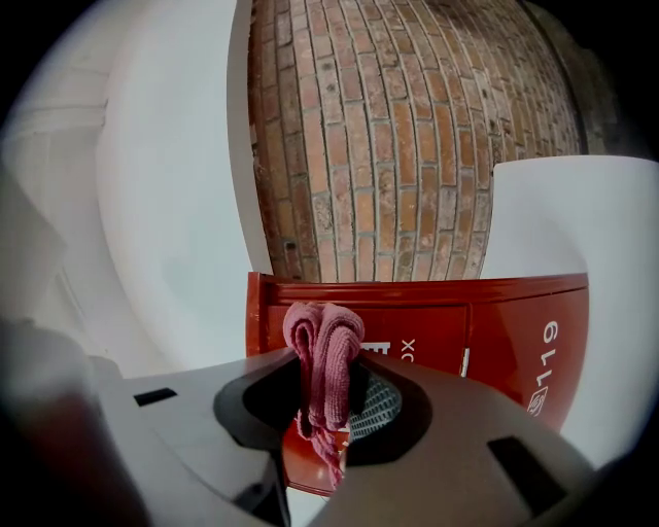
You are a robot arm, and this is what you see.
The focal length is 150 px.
The depth of the red box at (464,330) is 10.8 centimeters.
The picture puts the pink cloth at (323,360) at a depth of 7.8 centimeters.
Seen from the camera, the spot at (389,267) lies at a depth of 45.5 centimeters.
The depth of the spot at (295,178) is 40.4 centimeters.
Comparing how far the spot at (272,285) and the spot at (397,177) are from the camera, the farther is the spot at (397,177).
From the look of it, the spot at (233,260) is 38.5 centimeters from the camera.
